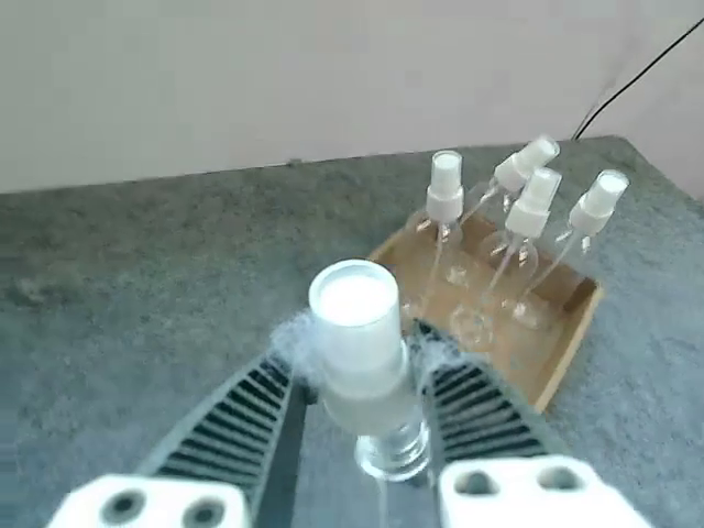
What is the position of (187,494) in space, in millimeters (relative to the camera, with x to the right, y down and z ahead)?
(-25, 35, 75)

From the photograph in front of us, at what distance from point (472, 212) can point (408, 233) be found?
0.066m

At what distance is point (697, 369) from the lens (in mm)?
408

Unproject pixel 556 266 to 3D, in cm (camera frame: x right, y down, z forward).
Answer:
(16.6, 0.2, 40.5)

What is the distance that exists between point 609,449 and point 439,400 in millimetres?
306

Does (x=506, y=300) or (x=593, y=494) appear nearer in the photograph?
(x=593, y=494)

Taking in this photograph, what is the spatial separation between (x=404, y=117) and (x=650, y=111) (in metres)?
0.372

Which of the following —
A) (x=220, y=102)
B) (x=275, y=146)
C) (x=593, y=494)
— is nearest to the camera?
(x=593, y=494)

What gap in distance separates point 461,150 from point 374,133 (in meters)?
0.123

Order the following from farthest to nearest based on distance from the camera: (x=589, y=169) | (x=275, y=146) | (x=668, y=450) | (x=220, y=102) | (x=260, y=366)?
1. (x=589, y=169)
2. (x=275, y=146)
3. (x=220, y=102)
4. (x=668, y=450)
5. (x=260, y=366)

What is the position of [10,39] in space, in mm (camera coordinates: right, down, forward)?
(-228, -150, 330)

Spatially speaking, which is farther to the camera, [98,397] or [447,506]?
[98,397]

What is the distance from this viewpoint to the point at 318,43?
1.364 feet

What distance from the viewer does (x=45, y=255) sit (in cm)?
37.7

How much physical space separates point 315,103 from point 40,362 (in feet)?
0.980

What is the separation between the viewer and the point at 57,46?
13.58 inches

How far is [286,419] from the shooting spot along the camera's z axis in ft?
0.332

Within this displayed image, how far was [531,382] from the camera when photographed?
1.214ft

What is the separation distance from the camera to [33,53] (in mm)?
342

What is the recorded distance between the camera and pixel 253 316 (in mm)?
370

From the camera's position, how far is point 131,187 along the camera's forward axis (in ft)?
1.467

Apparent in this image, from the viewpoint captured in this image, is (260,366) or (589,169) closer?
(260,366)

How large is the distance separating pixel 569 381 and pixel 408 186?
0.806 ft
